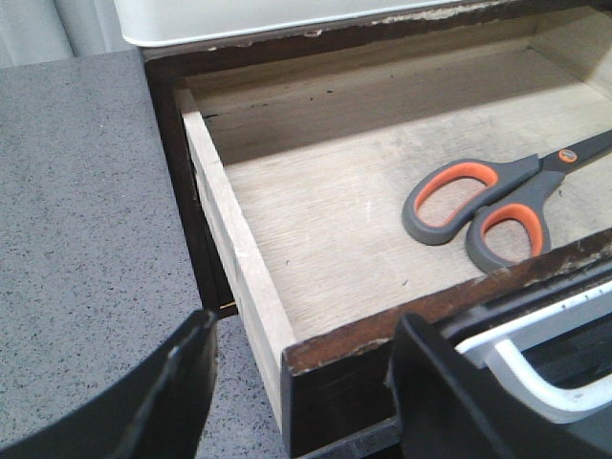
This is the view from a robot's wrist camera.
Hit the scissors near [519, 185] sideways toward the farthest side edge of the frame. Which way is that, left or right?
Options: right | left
left
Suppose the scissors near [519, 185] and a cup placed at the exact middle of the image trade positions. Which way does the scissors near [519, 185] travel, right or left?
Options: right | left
left
